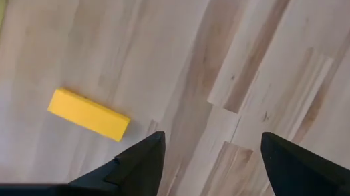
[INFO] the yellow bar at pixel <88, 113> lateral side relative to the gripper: Left
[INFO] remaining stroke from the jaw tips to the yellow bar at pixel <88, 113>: 14 centimetres
